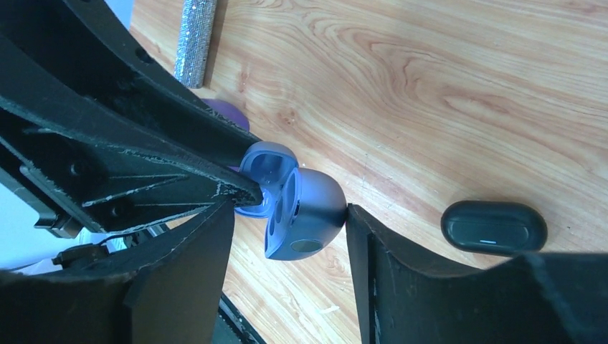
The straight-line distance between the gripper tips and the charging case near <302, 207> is 2.2 cm.
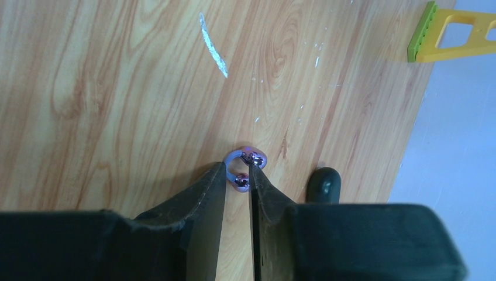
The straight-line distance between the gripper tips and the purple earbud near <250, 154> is 1.7 cm.
